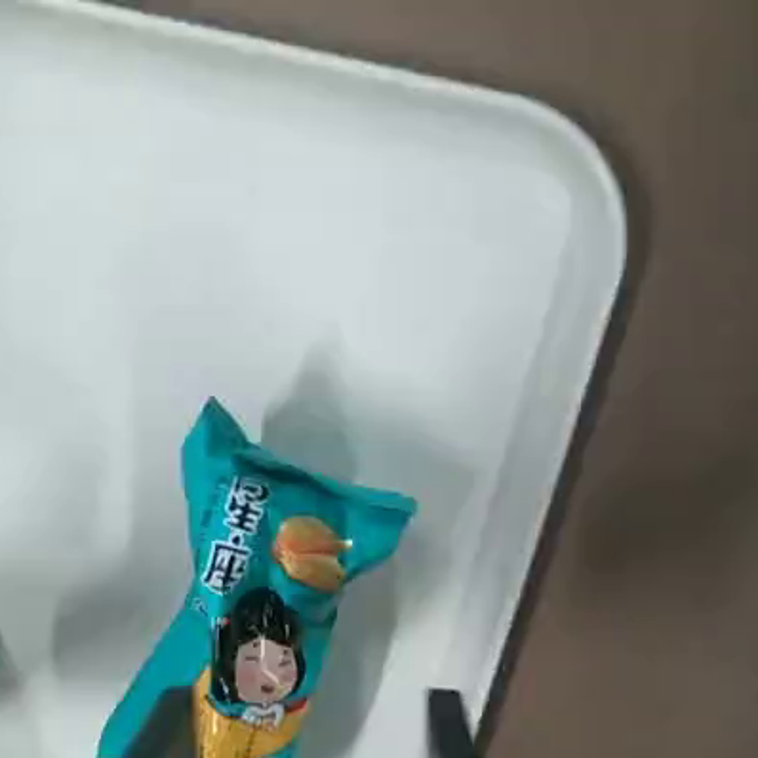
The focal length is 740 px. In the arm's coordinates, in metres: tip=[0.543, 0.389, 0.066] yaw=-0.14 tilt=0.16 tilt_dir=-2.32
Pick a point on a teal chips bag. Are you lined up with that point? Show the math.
Teal chips bag: pixel (261, 640)
Spot straight below the gripper: (330, 656)
Gap right in the image ≈ -0.014 m
Gap up in the image ≈ 0.011 m
Image right, in the arm's axes = (cos(yaw), sin(yaw)) = (cos(-0.14), sin(-0.14)) = (0.990, -0.140)
Image up, in the arm's axes = (-sin(yaw), cos(yaw)) = (0.140, 0.990)
Move = gap right × image right + gap up × image up = -0.014 × (0.990, -0.140) + 0.011 × (0.140, 0.990) = (-0.012, 0.013) m
Goal = tip + move = (0.543, 0.389) + (-0.012, 0.013) = (0.531, 0.402) m
Length of the move = √((-0.012)² + 0.013²) = 0.018 m
Lined up (within 0.02 m)? 0.018 < 0.02, so yes
